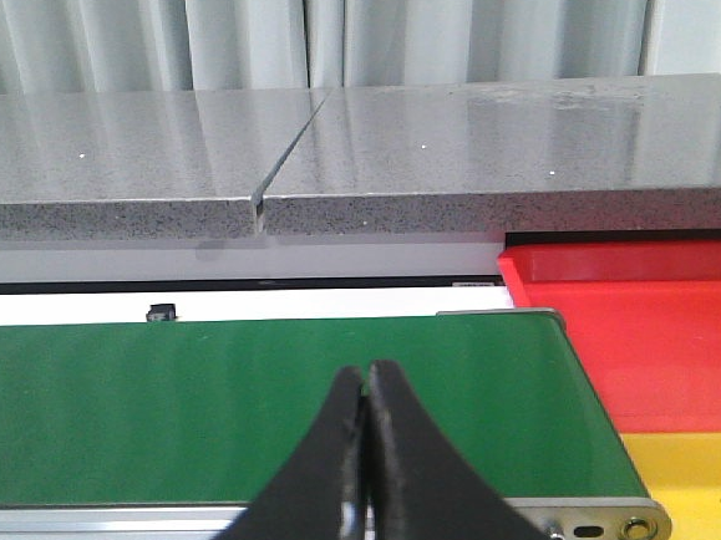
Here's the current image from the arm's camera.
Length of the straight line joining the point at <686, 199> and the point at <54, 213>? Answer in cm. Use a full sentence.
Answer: The straight-line distance between the point at <686, 199> and the point at <54, 213> is 54.6 cm.
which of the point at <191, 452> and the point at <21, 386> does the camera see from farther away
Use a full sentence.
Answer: Between the point at <191, 452> and the point at <21, 386>, the one lying at greater depth is the point at <21, 386>.
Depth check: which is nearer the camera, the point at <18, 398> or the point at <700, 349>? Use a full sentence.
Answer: The point at <18, 398> and the point at <700, 349> differ in depth, and the closer of them is the point at <18, 398>.
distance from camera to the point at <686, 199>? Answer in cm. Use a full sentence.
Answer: Looking through the camera, the point at <686, 199> is about 51.3 cm away.
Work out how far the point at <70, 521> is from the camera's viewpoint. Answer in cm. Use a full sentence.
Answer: The point at <70, 521> is at a depth of 26.5 cm.
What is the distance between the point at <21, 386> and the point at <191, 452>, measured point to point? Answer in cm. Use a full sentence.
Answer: A straight line from the point at <21, 386> to the point at <191, 452> would be 12.1 cm long.
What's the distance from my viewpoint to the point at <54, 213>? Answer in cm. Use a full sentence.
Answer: The estimated depth of the point at <54, 213> from the camera is 54.9 cm.
